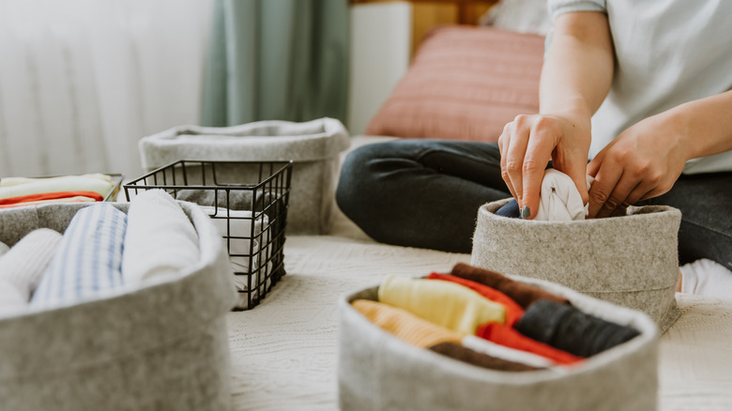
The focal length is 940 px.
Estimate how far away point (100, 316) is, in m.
0.675
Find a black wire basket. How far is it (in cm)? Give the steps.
Pixel: (236, 212)
Opposite edges: (185, 159), (284, 272)
Size in pixels = √((284 − 185)² + (272 − 159)²) = 150 px
Real size ≈ 18.1 cm
Depth = focal length × real size / size in pixels = 940 × 18.1 / 150 = 113.4 cm
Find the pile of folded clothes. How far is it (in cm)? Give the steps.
Pixel: (490, 320)
Opposite edges: (355, 300), (633, 337)
Size in pixels = √((633 − 355)² + (337 − 300)²) = 280 px
Real size ≈ 21.7 cm
Depth = focal length × real size / size in pixels = 940 × 21.7 / 280 = 72.8 cm
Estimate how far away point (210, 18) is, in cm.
217.9
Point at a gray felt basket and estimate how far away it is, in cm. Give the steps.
Pixel: (591, 255)
Opposite edges: (473, 236), (678, 268)
Size in pixels = √((678 − 473)² + (268 − 236)²) = 207 px
Real size ≈ 19.9 cm
Depth = focal length × real size / size in pixels = 940 × 19.9 / 207 = 90.4 cm
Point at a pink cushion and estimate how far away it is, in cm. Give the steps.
Pixel: (464, 85)
Opposite edges: (366, 130), (542, 52)
Size in pixels = √((542 − 366)² + (130 − 52)²) = 193 px
Real size ≈ 37.8 cm
Depth = focal length × real size / size in pixels = 940 × 37.8 / 193 = 184.1 cm
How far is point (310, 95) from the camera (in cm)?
249.2
